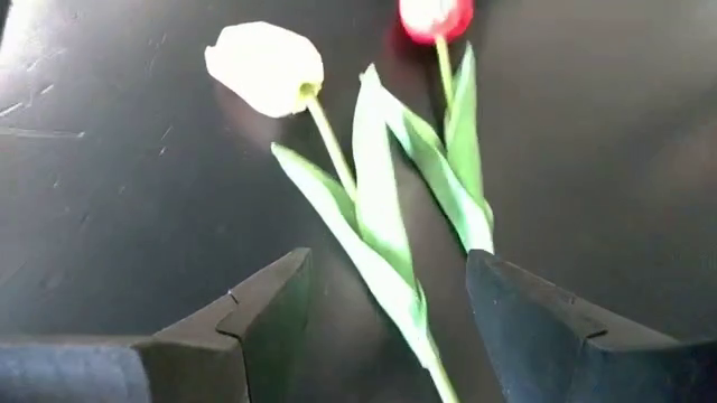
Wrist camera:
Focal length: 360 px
Can you tell how far pixel (419, 21) is from the camera?
Answer:
16.8 centimeters
What distance separates pixel (308, 47) from the camera?
Answer:
15.1 centimeters
Checking: how far is the leaves at (381, 213) from my camera right now?
Answer:
13.6 centimeters
how far away is pixel (305, 385) from the camera in this shot
Answer:
12.8 centimeters
Which is farther away in this picture, pixel (696, 234) or pixel (197, 230)?
Answer:
pixel (696, 234)
What's farther from the viewpoint: pixel (332, 247) or pixel (524, 176)?
Answer:
pixel (524, 176)
